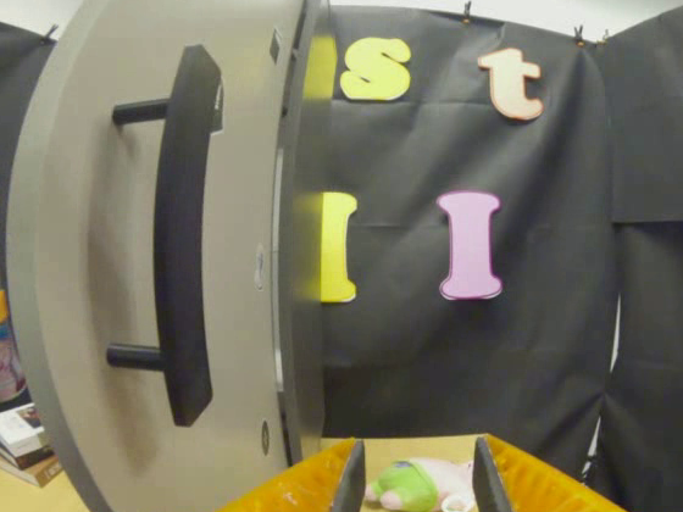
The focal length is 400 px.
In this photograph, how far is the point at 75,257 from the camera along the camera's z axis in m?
0.111

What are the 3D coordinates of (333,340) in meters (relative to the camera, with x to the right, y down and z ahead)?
(-0.024, 0.248, 0.999)

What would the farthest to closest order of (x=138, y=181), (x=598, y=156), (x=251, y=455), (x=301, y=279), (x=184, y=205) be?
(x=598, y=156) > (x=301, y=279) > (x=251, y=455) > (x=138, y=181) > (x=184, y=205)

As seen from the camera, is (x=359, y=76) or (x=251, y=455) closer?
(x=251, y=455)

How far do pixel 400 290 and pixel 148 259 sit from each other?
0.870 m

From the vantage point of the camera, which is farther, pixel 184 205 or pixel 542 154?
pixel 542 154

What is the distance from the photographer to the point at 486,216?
0.980 meters

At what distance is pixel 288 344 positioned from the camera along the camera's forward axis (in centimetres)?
45.7

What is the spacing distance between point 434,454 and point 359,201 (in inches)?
28.77

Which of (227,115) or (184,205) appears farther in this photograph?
(227,115)

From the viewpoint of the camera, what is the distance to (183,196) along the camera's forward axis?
0.419 feet

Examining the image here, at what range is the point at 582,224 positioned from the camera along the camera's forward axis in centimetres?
93.4

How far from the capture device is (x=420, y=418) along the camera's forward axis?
98.4 centimetres

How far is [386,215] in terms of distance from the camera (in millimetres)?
1007

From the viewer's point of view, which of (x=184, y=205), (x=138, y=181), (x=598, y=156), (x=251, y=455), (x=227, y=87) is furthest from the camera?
(x=598, y=156)

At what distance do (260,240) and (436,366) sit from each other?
2.464ft

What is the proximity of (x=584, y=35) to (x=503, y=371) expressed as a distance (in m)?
1.306

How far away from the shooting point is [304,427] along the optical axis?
1.643 ft

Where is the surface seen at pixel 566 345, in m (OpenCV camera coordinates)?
(0.622, 0.279, 0.937)

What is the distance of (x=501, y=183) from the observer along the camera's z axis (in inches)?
38.49

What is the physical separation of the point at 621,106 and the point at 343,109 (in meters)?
0.803

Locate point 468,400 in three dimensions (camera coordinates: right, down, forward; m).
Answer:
(0.343, 0.453, 0.974)

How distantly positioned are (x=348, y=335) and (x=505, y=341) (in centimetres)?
42.6
